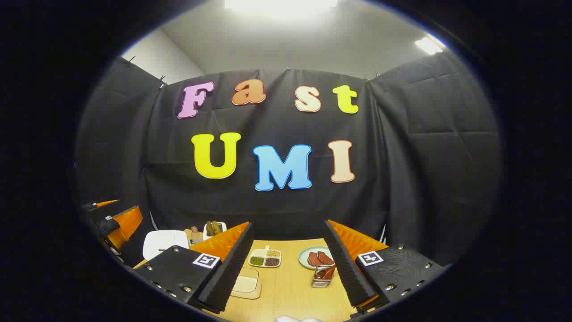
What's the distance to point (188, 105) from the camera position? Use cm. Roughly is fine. 78
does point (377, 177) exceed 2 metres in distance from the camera No.
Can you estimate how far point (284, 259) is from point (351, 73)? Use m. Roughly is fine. 1.70
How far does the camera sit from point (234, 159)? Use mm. 811
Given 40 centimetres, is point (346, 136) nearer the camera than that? No.
